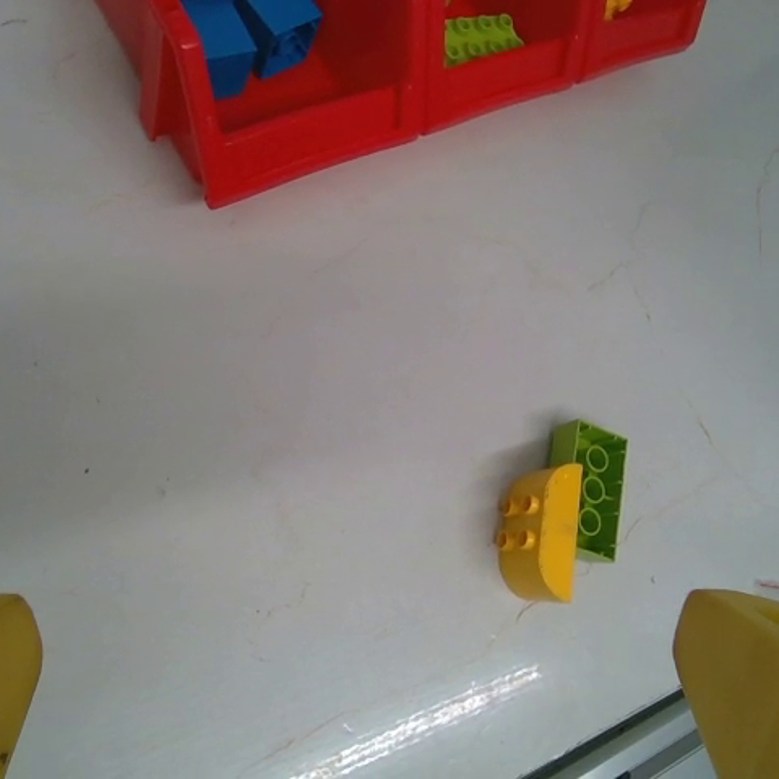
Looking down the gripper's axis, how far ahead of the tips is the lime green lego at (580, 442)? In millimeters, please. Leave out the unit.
216
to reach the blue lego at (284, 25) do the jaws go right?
no
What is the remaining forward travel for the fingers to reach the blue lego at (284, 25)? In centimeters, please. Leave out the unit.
27.6
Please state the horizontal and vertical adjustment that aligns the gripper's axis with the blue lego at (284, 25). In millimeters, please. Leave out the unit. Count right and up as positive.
[-32, 97]
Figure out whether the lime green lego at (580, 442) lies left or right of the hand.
right
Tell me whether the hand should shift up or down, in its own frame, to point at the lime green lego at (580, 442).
down
